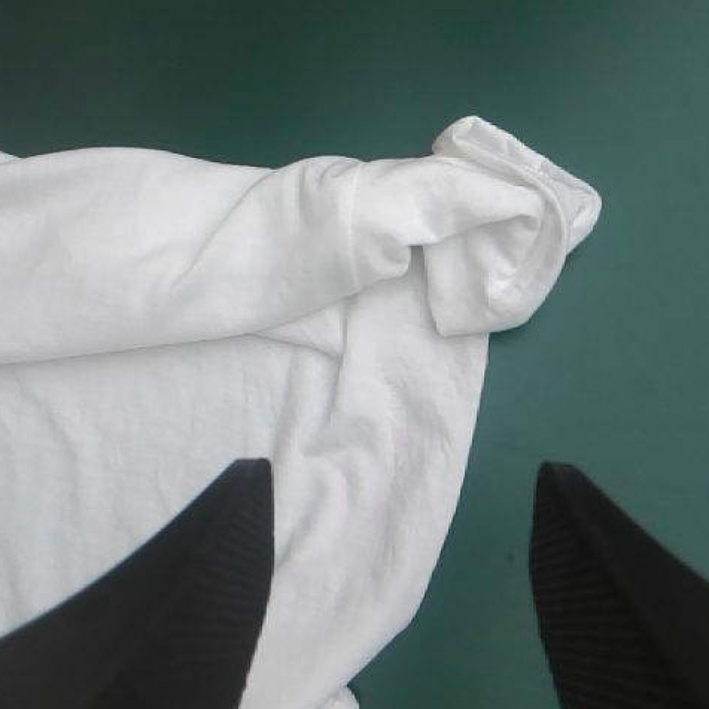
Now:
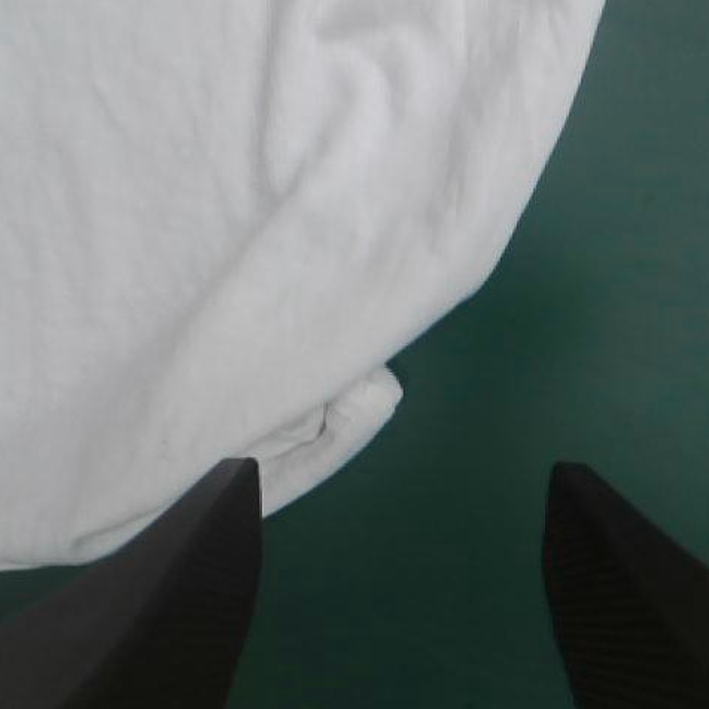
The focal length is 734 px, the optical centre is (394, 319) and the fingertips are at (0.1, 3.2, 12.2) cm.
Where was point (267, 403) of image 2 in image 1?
out of view
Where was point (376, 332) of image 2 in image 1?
[340, 661]
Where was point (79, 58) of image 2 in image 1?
[150, 471]
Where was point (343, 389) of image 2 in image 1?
[319, 704]
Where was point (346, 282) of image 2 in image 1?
[320, 623]
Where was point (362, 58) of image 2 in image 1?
[331, 468]
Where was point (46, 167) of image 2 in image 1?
[119, 543]
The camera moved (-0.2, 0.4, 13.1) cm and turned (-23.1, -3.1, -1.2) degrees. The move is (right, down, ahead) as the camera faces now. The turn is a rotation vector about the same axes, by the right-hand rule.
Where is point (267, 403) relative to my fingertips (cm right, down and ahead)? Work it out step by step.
Same point in image 1: out of view, so can't triangulate
Estimated depth: about 23.2 cm
Right of the camera = (x - centre x) * depth / focal length = (267 - 394) * 23.2 / 734 = -4.0 cm
Down from the camera = (y - centre y) * depth / focal length = (403 - 319) * 23.2 / 734 = 2.7 cm
From the fingertips = (right, down, depth) - fingertips = (-4.0, 2.7, 23.2) - (0.1, 3.2, 12.2) = (-4.1, -0.5, 11.0) cm
If I closed now, would that point be between the fingertips? no
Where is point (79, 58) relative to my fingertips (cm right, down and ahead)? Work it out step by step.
Same point in image 1: (150, 471)
Lens distortion: small
Without the rotation = (150, 471) rotated by (23.1, 3.1, 1.2) degrees = (194, 166)
Shift in x = 194 - 79 = 115 px
Pixels from centre = 194 - 394 = -200 px
Depth = (focal length * move right - pixels from centre * move ahead) / shift = (734 * (-0.2) - (-200) * 13.1) / 115 = (-146.8 - (-2620)) / 115 = 2473.2 / 115 = 21.5 cm
Right of the camera = (x - centre x) * depth / focal length = (79 - 394) * 21.5 / 734 = -9.2 cm
Down from the camera = (y - centre y) * depth / focal length = (58 - 319) * 21.5 / 734 = -7.6 cm
From the fingertips = (right, down, depth) - fingertips = (-9.2, -7.6, 21.5) - (0.1, 3.2, 12.2) = (-9.3, -10.8, 9.3) cm
If I closed now, would that point be between the fingertips? no
